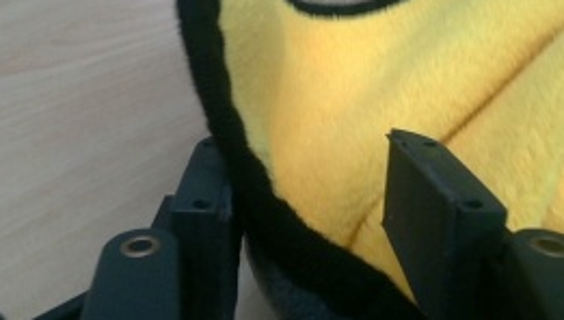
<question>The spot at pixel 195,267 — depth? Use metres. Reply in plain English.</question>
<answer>Roughly 0.076 m.</answer>
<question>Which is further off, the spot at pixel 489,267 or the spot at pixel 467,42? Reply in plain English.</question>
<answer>The spot at pixel 467,42, by depth.</answer>
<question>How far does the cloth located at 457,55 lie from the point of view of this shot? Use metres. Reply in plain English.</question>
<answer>Close to 0.129 m.</answer>
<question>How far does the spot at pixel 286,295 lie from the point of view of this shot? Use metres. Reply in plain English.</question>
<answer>I'd say 0.092 m.</answer>
